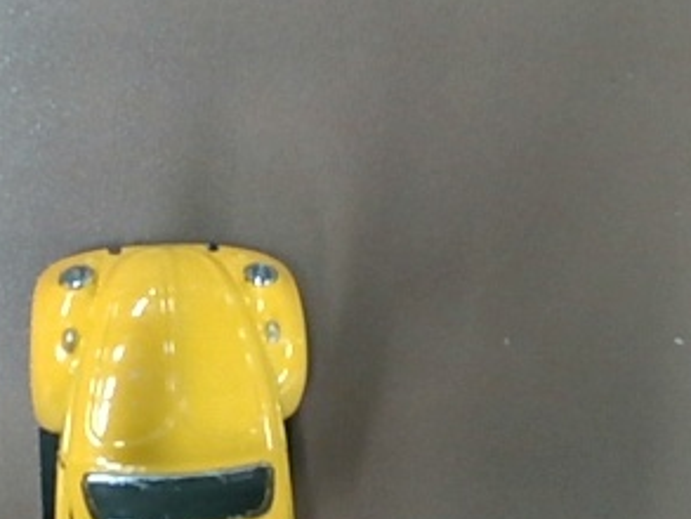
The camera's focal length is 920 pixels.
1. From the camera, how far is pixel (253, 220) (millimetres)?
About 169 mm
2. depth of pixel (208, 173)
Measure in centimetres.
About 16.7 cm
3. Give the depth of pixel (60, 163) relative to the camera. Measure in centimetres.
About 16.1 cm
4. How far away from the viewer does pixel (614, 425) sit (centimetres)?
About 18.7 cm
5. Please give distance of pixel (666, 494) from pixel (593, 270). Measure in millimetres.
About 48 mm
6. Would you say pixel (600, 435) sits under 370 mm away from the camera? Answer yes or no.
Yes
